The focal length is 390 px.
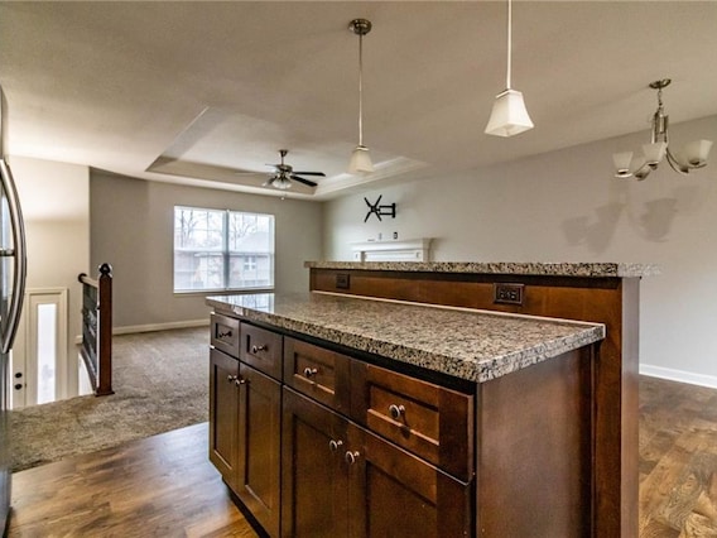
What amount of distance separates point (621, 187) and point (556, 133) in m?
0.91

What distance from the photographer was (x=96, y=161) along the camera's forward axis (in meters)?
5.01

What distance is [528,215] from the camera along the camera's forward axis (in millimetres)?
4799

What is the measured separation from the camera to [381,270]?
1.85 metres

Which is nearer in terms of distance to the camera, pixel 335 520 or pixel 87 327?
pixel 335 520

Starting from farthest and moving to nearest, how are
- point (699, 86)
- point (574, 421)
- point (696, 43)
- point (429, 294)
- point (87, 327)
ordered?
point (87, 327), point (699, 86), point (696, 43), point (429, 294), point (574, 421)

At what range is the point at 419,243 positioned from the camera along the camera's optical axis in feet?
20.0

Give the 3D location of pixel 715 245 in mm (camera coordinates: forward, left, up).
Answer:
(3374, -3242, 212)

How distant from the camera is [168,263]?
644 cm

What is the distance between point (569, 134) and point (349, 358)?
3.94m

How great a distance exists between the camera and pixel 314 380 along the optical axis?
4.01 feet

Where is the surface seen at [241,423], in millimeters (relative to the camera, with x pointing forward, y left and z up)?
(1652, 487, -649)

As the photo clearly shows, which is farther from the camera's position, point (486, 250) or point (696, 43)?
point (486, 250)

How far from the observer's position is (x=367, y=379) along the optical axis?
39.9 inches

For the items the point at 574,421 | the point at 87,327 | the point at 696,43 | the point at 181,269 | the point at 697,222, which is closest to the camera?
the point at 574,421

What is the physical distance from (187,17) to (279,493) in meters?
2.37

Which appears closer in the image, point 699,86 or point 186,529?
point 186,529

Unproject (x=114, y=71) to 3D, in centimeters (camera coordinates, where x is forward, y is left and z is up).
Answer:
(274, 167, 135)

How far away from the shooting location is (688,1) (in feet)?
6.39

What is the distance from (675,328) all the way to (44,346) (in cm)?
698

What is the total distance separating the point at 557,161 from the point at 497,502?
4527 millimetres

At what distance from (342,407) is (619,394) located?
32.2 inches

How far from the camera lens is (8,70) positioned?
2.71m
